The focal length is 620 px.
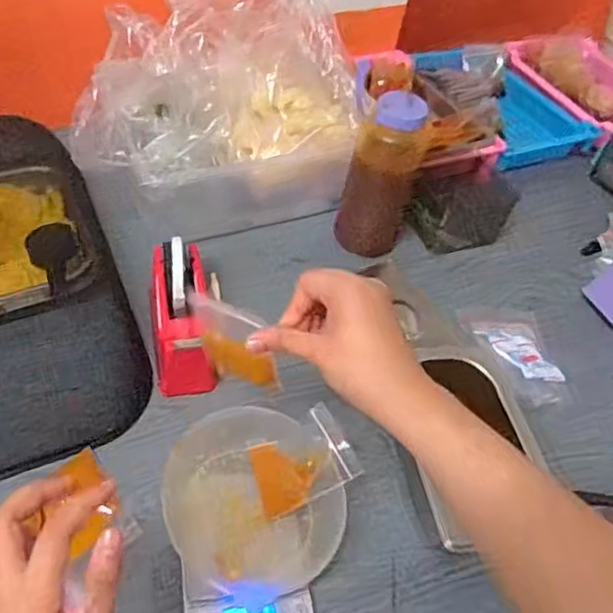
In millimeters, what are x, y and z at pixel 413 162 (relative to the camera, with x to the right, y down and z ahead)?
(136, -199, 828)

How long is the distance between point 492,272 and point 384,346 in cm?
47.5

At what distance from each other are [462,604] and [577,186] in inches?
26.53

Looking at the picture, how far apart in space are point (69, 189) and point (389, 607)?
57.6 centimetres

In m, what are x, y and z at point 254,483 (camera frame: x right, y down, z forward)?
(-0.054, 0.153, 0.598)

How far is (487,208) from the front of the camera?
2.822 feet

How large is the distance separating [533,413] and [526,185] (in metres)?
0.430

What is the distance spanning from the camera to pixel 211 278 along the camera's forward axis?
762mm

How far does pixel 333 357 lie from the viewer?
41.3 centimetres

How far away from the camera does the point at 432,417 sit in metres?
0.396

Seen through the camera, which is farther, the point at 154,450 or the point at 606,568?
the point at 154,450

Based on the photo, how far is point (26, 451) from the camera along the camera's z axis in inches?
23.66

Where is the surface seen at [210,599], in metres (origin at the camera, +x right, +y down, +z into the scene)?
(-0.086, 0.233, 0.554)

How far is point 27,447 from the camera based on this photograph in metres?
0.603

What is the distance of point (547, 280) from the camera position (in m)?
0.823

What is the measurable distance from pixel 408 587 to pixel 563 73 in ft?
2.815

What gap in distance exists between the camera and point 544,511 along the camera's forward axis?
383 millimetres

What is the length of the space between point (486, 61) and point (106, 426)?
3.066 feet

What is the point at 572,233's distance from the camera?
3.220 feet
